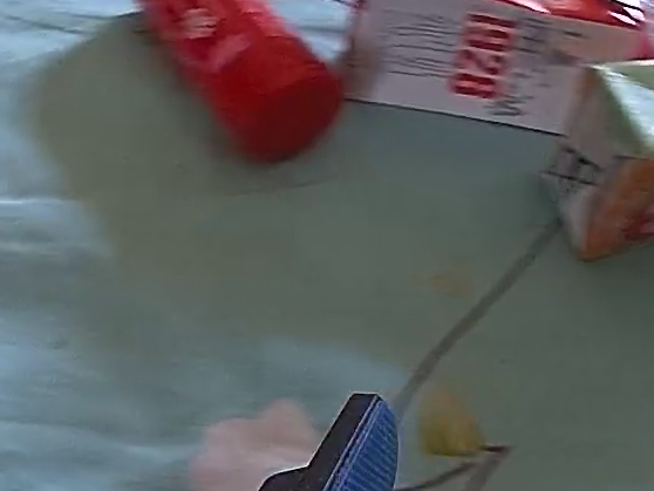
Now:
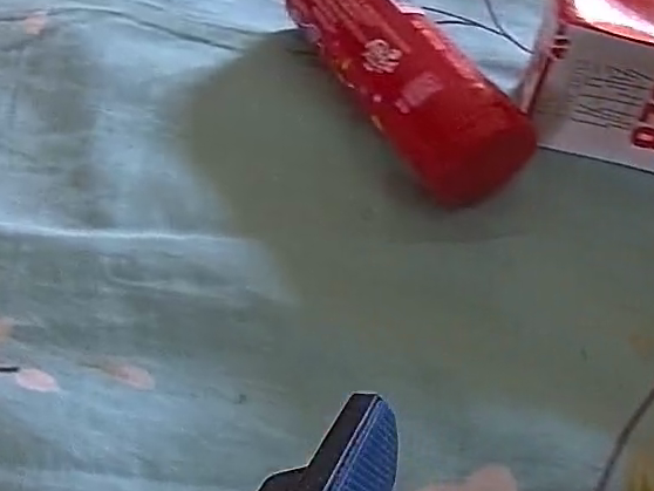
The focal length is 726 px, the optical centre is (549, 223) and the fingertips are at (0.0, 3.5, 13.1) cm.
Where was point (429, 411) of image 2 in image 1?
[226, 350]
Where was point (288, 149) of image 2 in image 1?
[121, 119]
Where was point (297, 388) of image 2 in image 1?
[112, 333]
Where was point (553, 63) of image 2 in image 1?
[361, 17]
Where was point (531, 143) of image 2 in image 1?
[338, 94]
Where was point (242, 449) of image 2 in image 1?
[62, 390]
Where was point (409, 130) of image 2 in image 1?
[221, 90]
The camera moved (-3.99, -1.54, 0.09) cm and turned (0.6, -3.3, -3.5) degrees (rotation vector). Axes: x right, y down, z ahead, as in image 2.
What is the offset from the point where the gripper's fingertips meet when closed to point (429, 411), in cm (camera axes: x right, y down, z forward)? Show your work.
Match in image 1: (226, 350)
Lens distortion: too large to triangulate
Depth by eye: about 15.5 cm
Right of the camera: about -2.7 cm
Down from the camera: about 4.2 cm
From the fingertips = (right, down, depth) - fingertips = (-2.7, 4.2, 15.5) - (0.0, 3.5, 13.1) = (-2.7, 0.7, 2.4) cm
Between the fingers? no
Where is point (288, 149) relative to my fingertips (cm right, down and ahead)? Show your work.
Match in image 1: (121, 119)
Lens distortion: too large to triangulate
Depth by eye: about 18.7 cm
Right of the camera: about -7.1 cm
Down from the camera: about -2.0 cm
From the fingertips = (right, down, depth) - fingertips = (-7.1, -2.0, 18.7) - (0.0, 3.5, 13.1) = (-7.1, -5.5, 5.6) cm
Between the fingers? no
